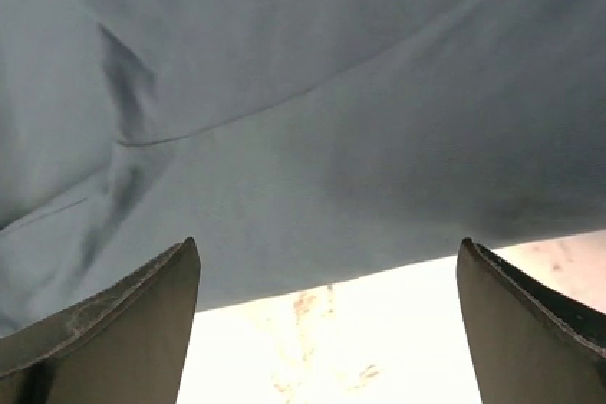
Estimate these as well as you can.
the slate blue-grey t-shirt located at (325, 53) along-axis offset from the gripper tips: 8.2 centimeters
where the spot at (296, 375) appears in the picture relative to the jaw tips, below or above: below
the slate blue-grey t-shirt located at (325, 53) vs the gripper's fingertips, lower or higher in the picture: higher
